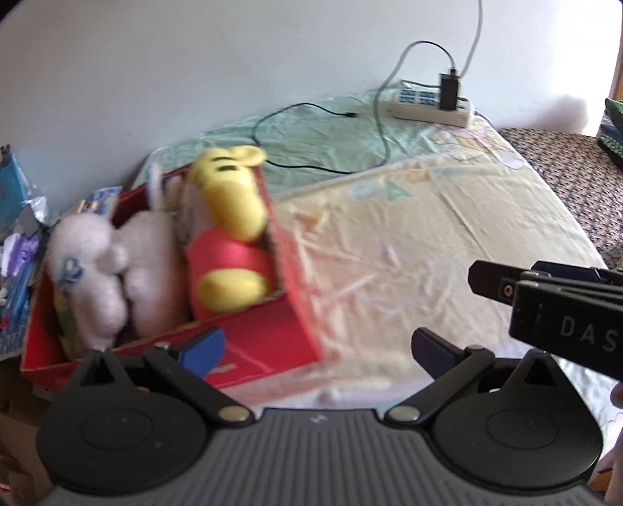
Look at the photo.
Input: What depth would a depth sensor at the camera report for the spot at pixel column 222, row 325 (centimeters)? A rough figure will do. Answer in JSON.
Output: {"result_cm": 17}
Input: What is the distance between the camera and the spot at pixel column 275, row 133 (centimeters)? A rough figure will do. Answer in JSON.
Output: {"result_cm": 54}
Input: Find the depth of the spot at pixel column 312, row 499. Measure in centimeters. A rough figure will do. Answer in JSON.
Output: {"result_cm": 4}
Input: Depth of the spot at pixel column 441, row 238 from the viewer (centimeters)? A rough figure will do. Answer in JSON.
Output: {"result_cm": 33}
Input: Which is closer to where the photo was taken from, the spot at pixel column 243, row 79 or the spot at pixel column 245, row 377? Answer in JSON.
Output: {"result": "spot at pixel column 245, row 377"}
